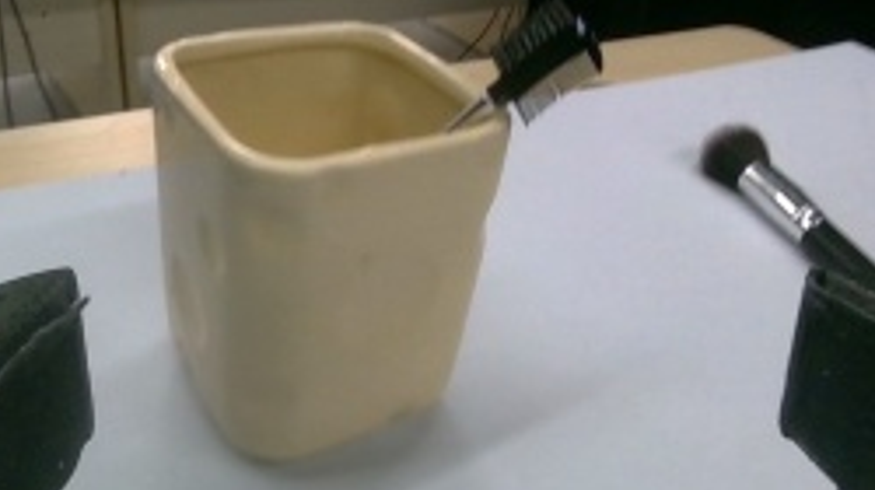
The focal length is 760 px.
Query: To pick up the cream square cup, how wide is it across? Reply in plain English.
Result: It's about 9.8cm across.
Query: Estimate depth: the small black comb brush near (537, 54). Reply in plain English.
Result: It's 18.8cm away.
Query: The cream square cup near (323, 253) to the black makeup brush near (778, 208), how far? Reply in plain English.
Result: Best guess: 28.4cm.
